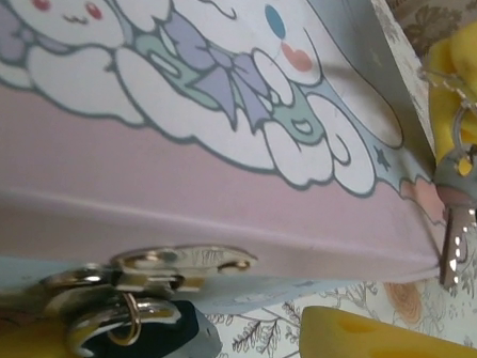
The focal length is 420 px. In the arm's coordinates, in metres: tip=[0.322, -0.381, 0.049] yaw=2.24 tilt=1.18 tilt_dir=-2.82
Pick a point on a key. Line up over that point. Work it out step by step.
Key: at (463, 193)
Spot straight below the gripper: (199, 326)
Offset right in the picture: about 0.034 m
Offset up in the picture: about 0.024 m
Picture right, in the arm's axes = (cos(yaw), sin(yaw)) = (cos(2.24), sin(2.24)) = (-0.620, 0.784)
Picture up, in the arm's axes = (-sin(yaw), cos(yaw)) = (-0.784, -0.620)
Move = offset right * picture right + offset up * picture up = 0.034 * (-0.620, 0.784) + 0.024 * (-0.784, -0.620) = (-0.040, 0.012) m
Goal = tip + move = (0.322, -0.381) + (-0.040, 0.012) = (0.282, -0.369) m
Distance to move = sqrt((-0.040)^2 + 0.012^2) = 0.042 m
Lined up already (within 0.02 m)? 0.042 >= 0.02, so no
